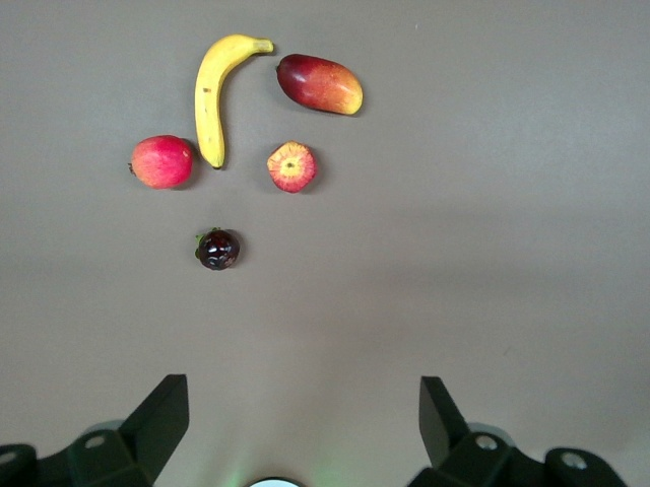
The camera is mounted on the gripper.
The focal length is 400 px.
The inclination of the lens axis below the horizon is 78°.
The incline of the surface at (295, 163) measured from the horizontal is 6°.
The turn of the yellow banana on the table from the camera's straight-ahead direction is 24°.
